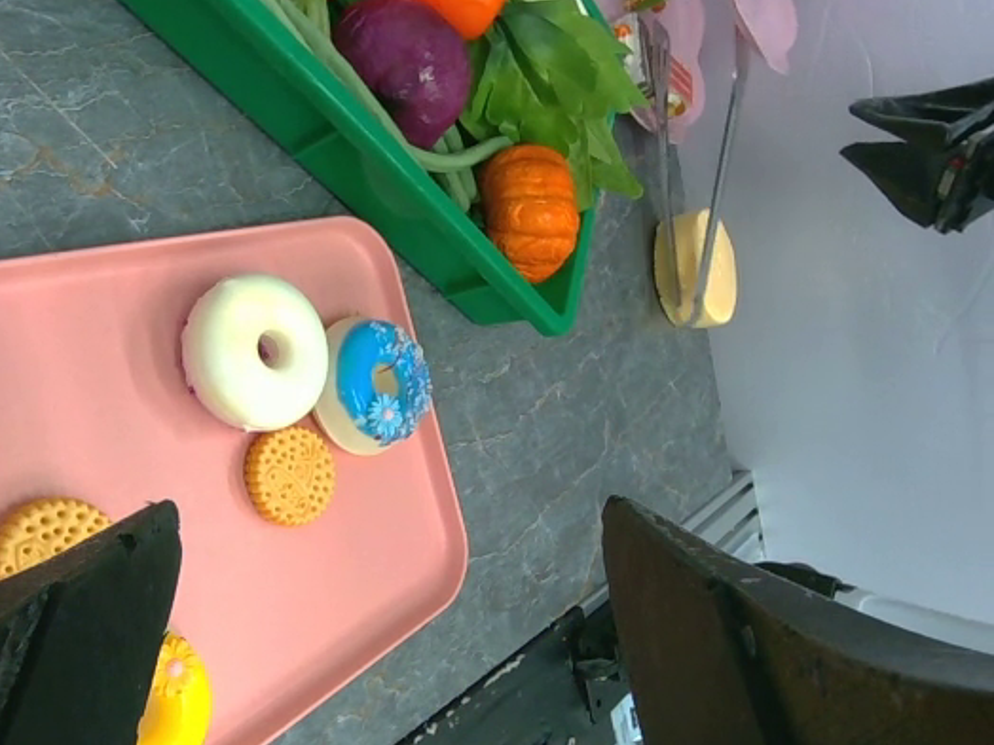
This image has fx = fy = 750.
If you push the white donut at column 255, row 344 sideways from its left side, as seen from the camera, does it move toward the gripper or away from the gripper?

toward the gripper

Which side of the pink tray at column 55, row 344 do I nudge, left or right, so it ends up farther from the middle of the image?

right

